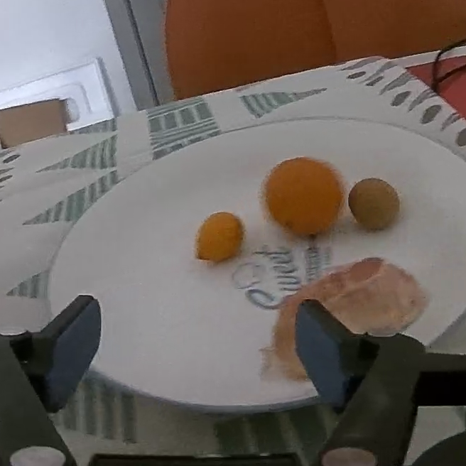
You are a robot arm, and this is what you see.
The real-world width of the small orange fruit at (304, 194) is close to 1.6 in.
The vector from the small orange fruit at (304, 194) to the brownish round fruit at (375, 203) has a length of 1.5 in.
